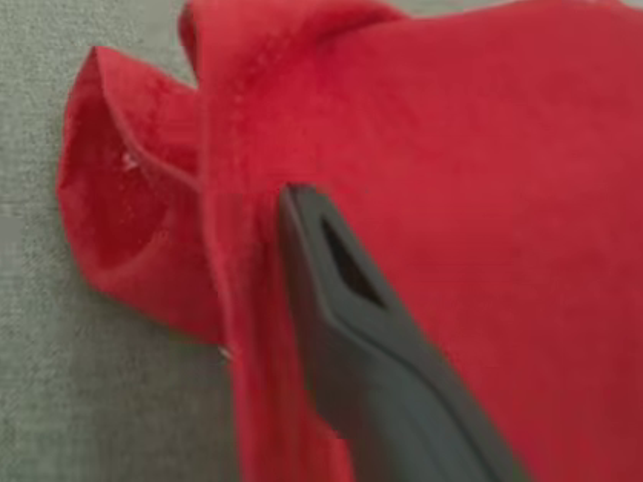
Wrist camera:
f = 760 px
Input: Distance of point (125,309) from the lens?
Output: 143 millimetres
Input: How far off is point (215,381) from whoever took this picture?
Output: 142 millimetres
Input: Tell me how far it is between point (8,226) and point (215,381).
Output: 51 millimetres
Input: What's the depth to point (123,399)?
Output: 130 millimetres
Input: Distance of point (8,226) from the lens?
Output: 144 millimetres
